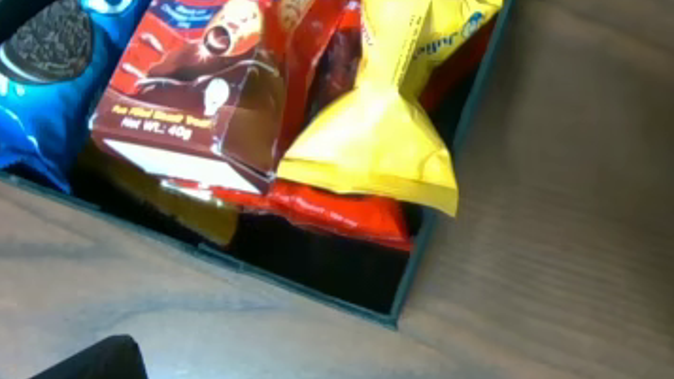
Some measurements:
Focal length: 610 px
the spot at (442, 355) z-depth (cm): 29.7
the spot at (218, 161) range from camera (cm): 21.7
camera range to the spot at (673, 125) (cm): 31.0
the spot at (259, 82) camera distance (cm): 22.2
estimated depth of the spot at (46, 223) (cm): 32.5
